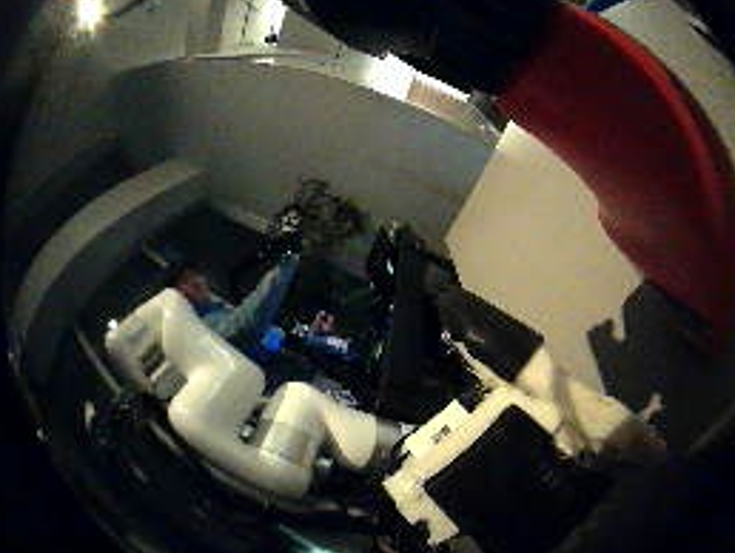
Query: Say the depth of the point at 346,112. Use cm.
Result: 142.7 centimetres
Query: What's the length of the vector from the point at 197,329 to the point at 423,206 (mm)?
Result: 1912 millimetres
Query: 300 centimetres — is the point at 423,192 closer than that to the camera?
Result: yes
